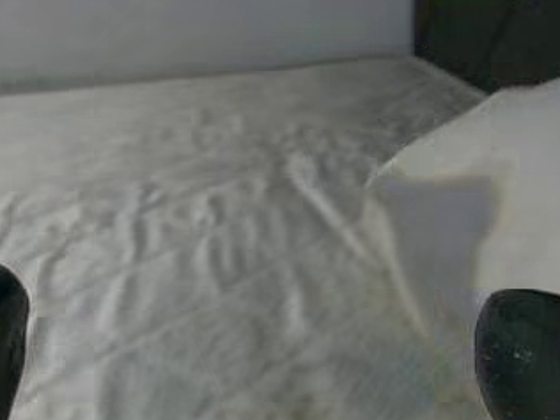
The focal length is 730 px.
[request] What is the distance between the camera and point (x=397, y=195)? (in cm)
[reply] approx. 54.0 cm
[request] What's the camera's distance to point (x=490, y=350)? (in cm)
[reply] approx. 10.4 cm
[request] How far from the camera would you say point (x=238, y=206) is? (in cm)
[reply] approx. 75.5 cm
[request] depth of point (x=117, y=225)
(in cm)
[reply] approx. 71.5 cm
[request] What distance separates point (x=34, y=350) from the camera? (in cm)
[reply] approx. 50.5 cm
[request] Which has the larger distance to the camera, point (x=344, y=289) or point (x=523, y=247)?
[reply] point (x=344, y=289)
